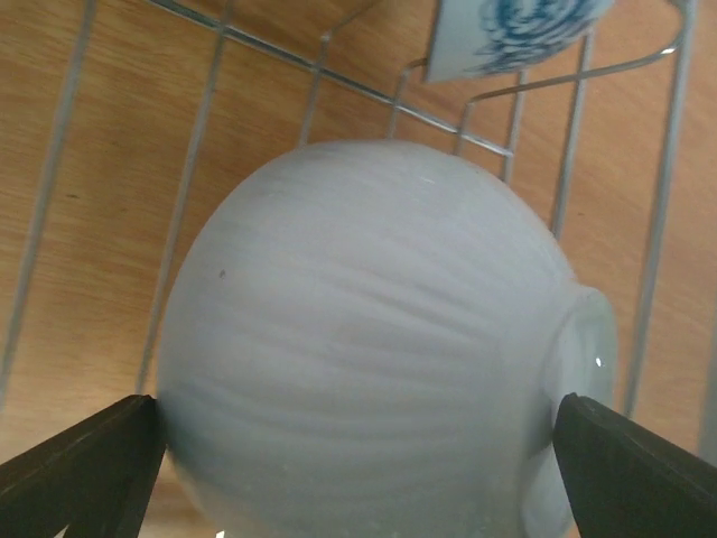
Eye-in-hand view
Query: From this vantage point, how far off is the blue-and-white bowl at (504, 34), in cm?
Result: 9.7 cm
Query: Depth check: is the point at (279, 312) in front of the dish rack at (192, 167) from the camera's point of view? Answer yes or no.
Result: yes
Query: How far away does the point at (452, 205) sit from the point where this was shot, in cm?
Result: 8.9 cm
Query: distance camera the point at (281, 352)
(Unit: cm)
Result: 7.6 cm
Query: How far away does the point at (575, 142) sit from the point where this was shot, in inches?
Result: 9.3 in
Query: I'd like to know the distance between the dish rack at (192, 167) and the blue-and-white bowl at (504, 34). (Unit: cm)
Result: 10.2 cm
